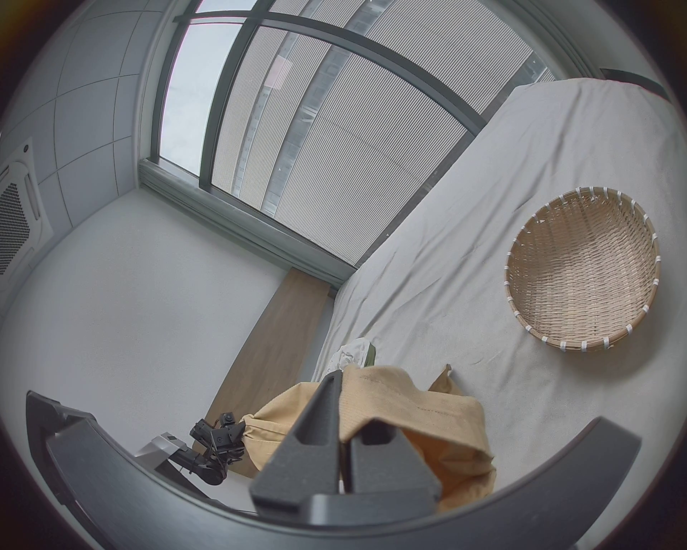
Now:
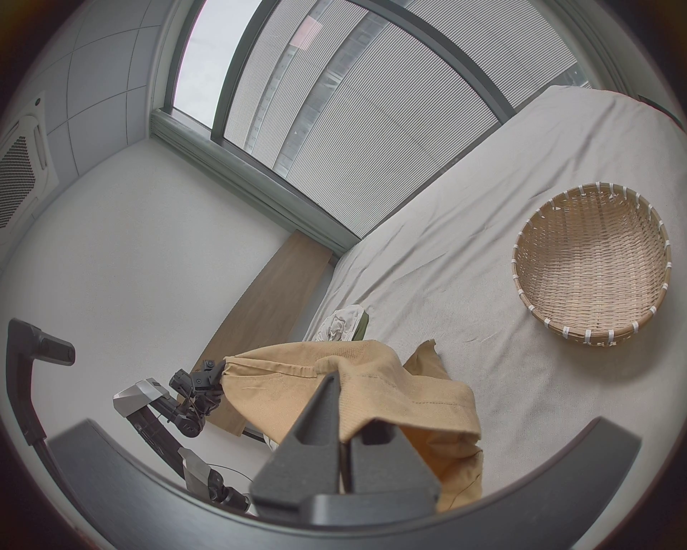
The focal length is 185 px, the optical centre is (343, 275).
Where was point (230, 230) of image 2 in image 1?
[227, 275]
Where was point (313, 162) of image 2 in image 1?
[300, 201]
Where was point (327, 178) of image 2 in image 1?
[316, 214]
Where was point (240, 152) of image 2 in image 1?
[228, 197]
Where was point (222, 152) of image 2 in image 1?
[210, 198]
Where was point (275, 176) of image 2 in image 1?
[264, 217]
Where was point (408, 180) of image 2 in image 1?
[394, 205]
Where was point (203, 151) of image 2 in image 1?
[192, 199]
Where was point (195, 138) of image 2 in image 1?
[184, 187]
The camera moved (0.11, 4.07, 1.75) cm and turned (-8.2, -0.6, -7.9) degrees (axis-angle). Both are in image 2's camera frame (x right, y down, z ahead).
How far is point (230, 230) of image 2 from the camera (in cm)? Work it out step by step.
Match in image 1: (227, 275)
Lens distortion: too large to triangulate
Depth ≈ 129.1 cm
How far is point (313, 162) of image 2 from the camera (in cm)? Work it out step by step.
Match in image 1: (300, 201)
Lens distortion: too large to triangulate
Depth ≈ 124.8 cm
